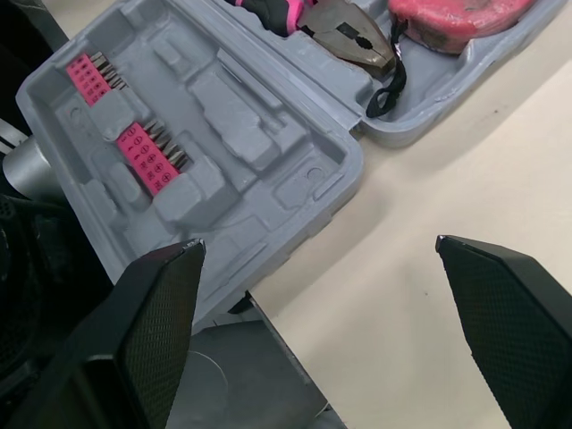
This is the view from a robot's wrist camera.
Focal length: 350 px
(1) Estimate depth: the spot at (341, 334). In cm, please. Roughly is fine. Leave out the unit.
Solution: 14
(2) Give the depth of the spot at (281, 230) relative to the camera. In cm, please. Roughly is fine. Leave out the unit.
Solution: 14
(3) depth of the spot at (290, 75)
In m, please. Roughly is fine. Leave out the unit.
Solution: 0.17
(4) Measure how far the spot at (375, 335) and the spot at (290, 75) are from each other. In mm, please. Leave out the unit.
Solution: 126
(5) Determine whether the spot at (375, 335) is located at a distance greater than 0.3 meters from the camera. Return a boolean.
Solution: false
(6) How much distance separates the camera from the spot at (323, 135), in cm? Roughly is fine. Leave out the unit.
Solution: 16
